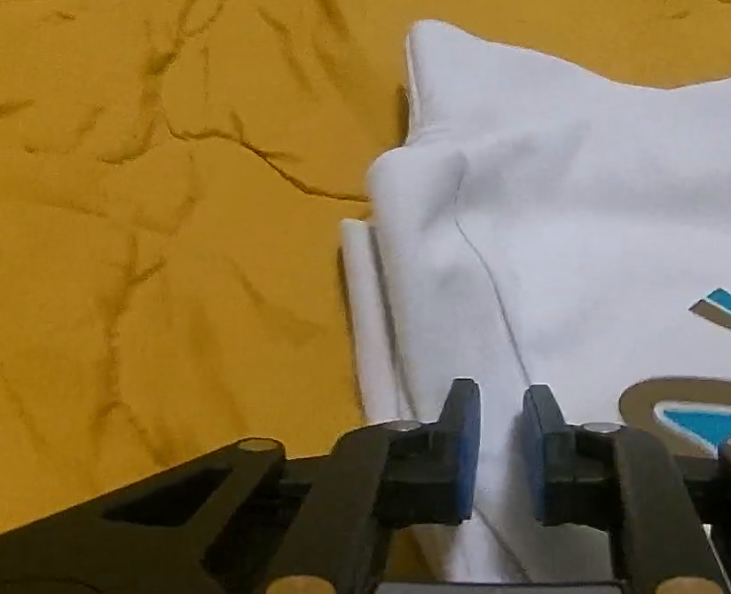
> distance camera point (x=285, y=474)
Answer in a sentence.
The estimated depth of point (x=285, y=474) from the camera is 0.097 m.
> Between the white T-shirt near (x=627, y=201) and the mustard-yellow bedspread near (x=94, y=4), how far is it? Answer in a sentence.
The distance of the mustard-yellow bedspread near (x=94, y=4) from the white T-shirt near (x=627, y=201) is about 0.206 m.
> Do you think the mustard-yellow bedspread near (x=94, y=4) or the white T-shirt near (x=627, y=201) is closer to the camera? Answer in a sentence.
Comparing the mustard-yellow bedspread near (x=94, y=4) with the white T-shirt near (x=627, y=201), the nearer to the camera is the white T-shirt.
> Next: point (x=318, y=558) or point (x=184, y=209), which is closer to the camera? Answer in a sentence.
From the camera's viewpoint, the closer of point (x=318, y=558) and point (x=184, y=209) is point (x=318, y=558).
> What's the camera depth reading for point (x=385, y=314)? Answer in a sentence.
Point (x=385, y=314) has a depth from the camera of 0.163 m.
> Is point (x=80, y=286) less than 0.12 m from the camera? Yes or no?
No
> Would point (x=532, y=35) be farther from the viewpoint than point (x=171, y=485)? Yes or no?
Yes
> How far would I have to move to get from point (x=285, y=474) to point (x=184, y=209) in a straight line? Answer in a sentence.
The distance from point (x=285, y=474) to point (x=184, y=209) is 0.116 m.
